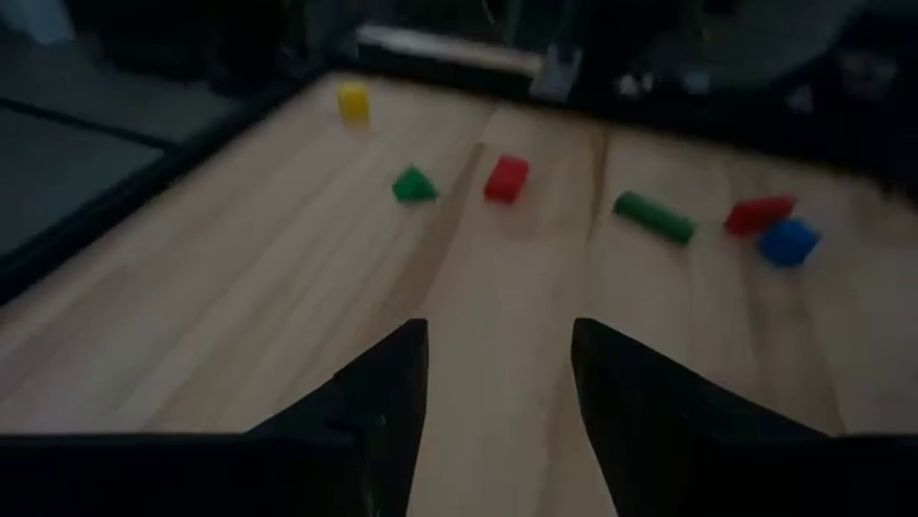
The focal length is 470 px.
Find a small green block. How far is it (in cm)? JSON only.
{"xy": [412, 187], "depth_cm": 44.7}
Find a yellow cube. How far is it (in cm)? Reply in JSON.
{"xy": [352, 91], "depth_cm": 55.1}
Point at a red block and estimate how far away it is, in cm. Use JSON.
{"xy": [511, 171], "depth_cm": 46.9}
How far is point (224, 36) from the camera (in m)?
2.234
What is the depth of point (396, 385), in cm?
7.4
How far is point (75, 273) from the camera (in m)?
0.353
